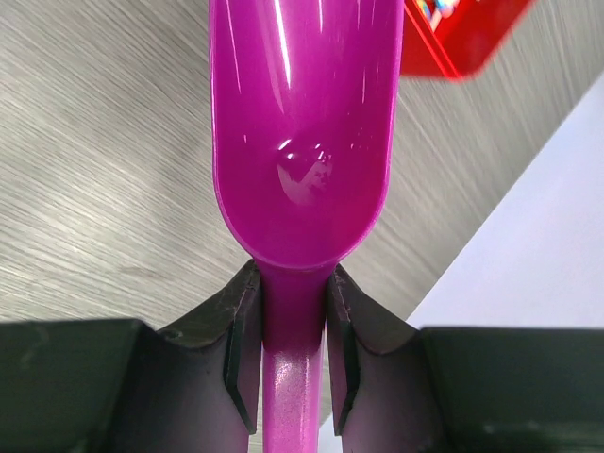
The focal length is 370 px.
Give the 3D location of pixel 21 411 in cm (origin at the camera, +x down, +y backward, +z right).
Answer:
(1.5, -3.0, -2.3)

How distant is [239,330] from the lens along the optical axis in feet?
0.26

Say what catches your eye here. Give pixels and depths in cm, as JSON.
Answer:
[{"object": "magenta plastic scoop", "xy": [302, 142], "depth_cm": 12.5}]

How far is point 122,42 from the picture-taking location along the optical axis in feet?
0.66

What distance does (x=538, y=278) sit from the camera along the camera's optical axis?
39.7 centimetres

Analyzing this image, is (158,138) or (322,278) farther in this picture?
(158,138)

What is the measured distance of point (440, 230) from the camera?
0.39 meters

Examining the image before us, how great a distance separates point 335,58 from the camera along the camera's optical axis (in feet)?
0.38

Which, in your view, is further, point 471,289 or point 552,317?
point 471,289

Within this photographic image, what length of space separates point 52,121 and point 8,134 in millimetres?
21

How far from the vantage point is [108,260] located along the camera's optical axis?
0.24 meters

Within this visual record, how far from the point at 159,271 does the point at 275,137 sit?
0.575 ft

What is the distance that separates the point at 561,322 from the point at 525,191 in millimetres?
159

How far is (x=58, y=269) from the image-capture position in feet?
0.74

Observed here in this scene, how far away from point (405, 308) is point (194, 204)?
272 mm

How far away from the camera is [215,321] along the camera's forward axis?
0.08 metres

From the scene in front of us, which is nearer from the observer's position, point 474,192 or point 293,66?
point 293,66

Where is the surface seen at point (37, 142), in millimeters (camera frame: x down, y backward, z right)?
(-46, -198, -144)
